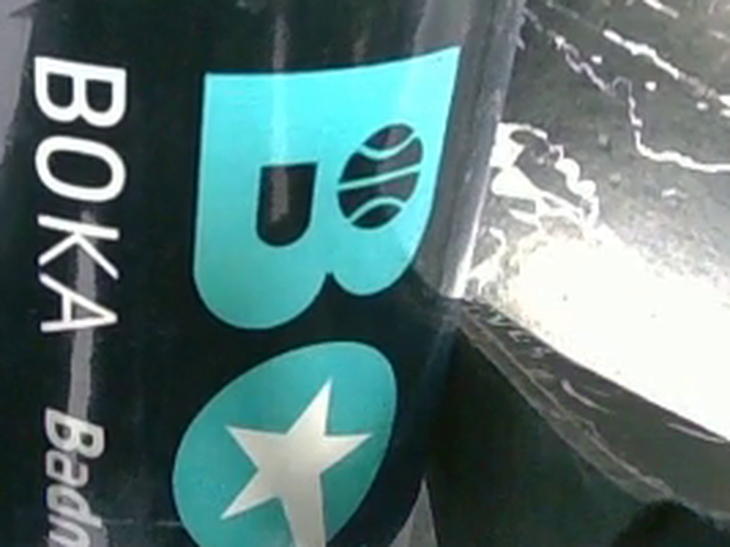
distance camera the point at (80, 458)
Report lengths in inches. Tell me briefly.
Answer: In camera coordinates, the point at (80, 458) has a depth of 4.0 inches.
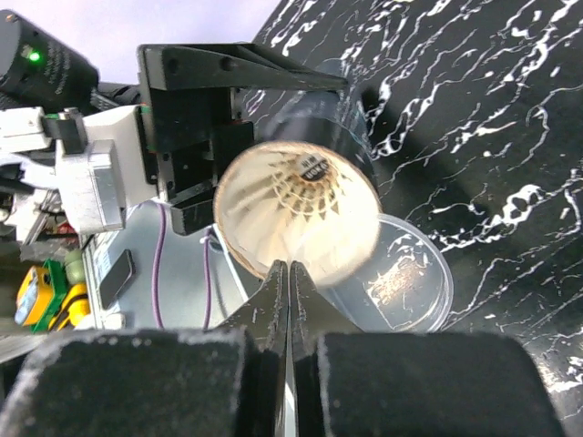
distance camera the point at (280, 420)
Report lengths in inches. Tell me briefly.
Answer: In camera coordinates, the point at (280, 420) has a depth of 2.8 inches.
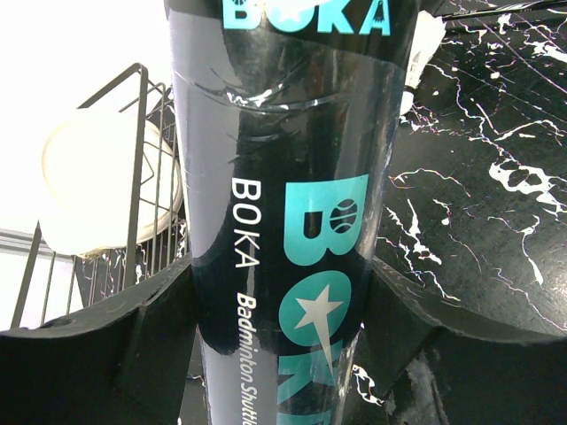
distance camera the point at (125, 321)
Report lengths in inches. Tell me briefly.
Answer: In camera coordinates, the point at (125, 321) has a depth of 2.9 inches.
